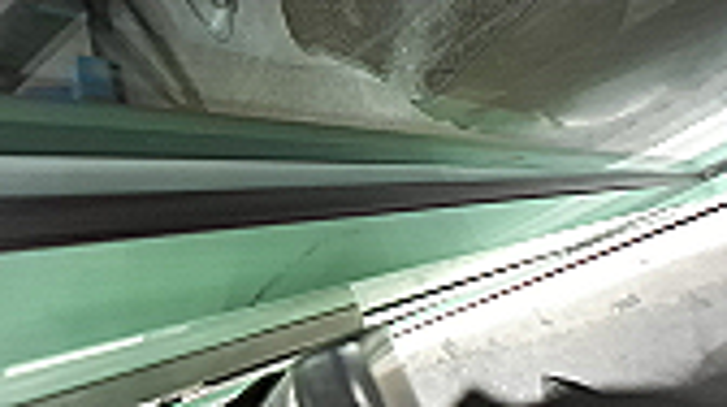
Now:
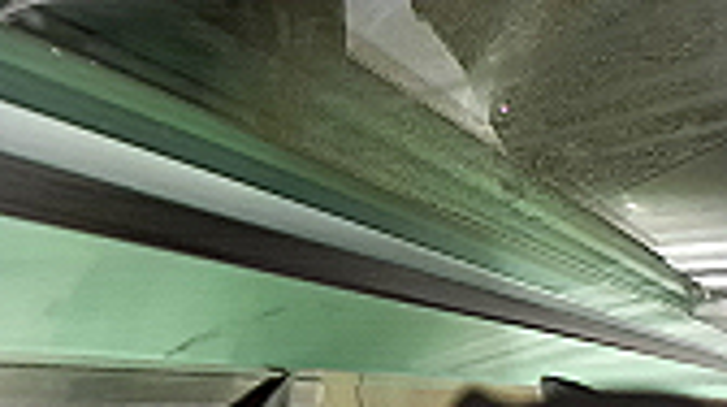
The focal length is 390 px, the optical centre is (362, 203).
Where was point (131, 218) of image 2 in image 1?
on the gripper
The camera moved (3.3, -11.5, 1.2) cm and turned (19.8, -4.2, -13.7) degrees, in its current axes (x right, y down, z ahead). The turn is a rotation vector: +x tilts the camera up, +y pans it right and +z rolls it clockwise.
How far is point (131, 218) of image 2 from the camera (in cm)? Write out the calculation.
In image 1: it moves with the camera, so can't triangulate
Estimated depth ~ 10.5 cm
